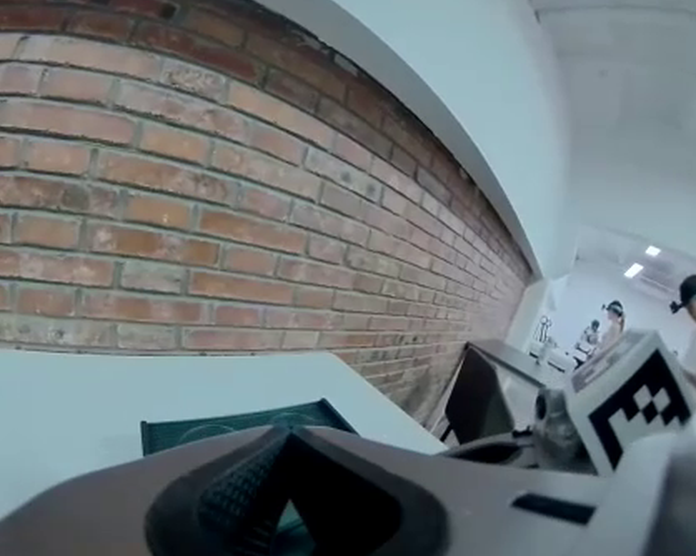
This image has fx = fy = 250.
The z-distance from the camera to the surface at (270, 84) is 397mm.
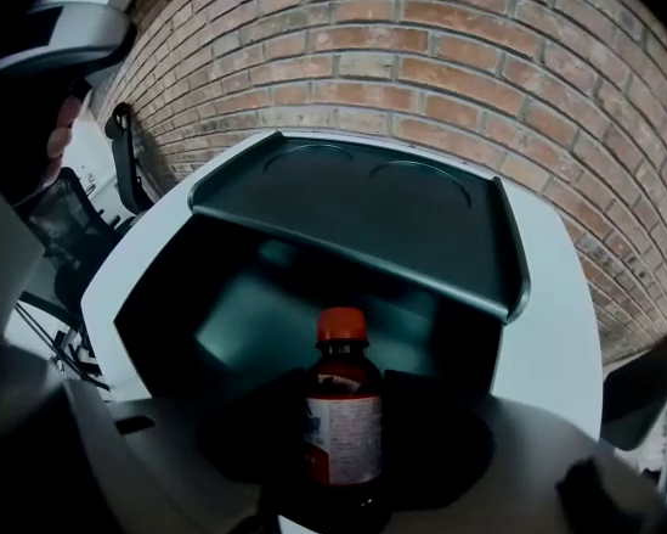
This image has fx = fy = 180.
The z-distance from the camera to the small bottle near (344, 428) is 69mm.
